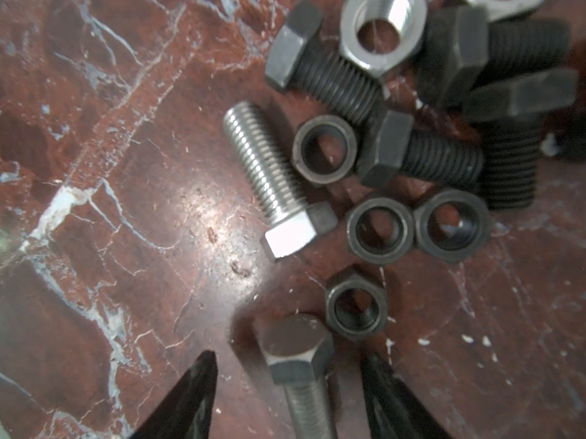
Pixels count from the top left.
Length of the straight line joining the nuts at (377, 228) and point (470, 86) (cm)? Tell me briefly.
Answer: Around 4.7 centimetres, point to point.
Length of the straight line joining point (508, 162) and point (552, 265) (cm)? Tell me briefly.
Answer: Around 4.1 centimetres, point to point.
Length of the straight line joining point (183, 345) and point (496, 33) (cm)? Tell me briefly.
Answer: Around 15.0 centimetres, point to point.
Length of the straight line joining point (333, 252) and point (553, 417) (cm)? Tell me briefly.
Answer: Around 9.3 centimetres, point to point.
Tell me the distance from the camera to the nuts at (377, 228). Report lengths in cm. Tell me briefly.
Answer: 9.1 centimetres from the camera.
Which one is less deep in the scene, point (183, 345) or point (496, 33)? Tell me briefly.
Answer: Point (496, 33) is in front.
How far does the camera sit from point (508, 162) (cm)? Tell me briefly.
Answer: I'd estimate 7.0 centimetres.
